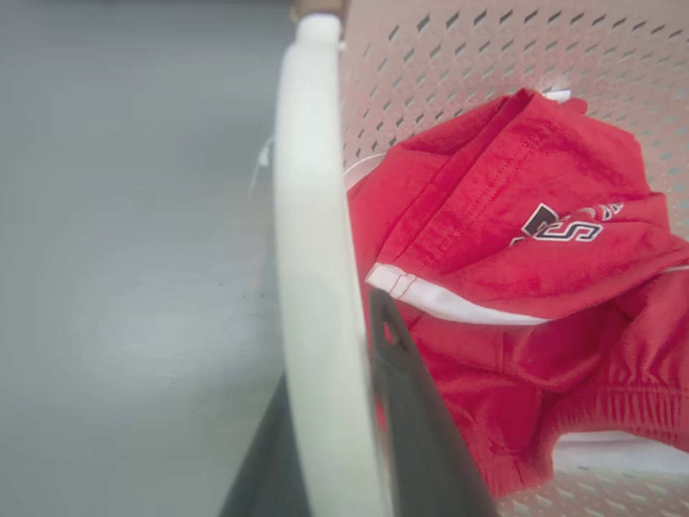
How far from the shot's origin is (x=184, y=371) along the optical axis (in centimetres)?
20.8

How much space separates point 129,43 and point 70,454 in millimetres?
251

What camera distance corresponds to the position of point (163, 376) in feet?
0.676

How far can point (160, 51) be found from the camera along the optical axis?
0.781 feet

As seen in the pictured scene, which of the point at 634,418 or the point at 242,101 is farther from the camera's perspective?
the point at 242,101

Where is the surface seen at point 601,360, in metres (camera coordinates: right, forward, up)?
(0.115, 0.148, -0.045)

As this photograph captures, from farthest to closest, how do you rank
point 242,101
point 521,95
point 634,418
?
point 242,101, point 521,95, point 634,418

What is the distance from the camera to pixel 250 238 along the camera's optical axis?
223mm

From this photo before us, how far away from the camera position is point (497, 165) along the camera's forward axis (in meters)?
0.170

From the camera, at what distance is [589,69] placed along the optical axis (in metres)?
0.181

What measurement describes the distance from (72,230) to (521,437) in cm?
27.3

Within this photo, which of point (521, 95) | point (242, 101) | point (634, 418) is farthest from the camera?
point (242, 101)

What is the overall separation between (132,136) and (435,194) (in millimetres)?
190

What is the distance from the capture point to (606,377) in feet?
0.459

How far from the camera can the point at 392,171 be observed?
0.663 ft

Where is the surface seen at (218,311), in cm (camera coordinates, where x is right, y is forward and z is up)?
(-7.6, 21.6, -3.2)

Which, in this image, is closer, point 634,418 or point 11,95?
point 634,418

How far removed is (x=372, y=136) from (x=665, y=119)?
0.617ft

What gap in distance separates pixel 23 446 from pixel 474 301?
25.1cm

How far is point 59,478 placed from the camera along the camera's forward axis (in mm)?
188

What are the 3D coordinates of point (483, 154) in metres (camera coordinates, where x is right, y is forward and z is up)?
(0.068, 0.171, 0.051)

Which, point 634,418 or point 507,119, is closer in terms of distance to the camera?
point 634,418

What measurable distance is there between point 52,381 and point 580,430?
0.271 m
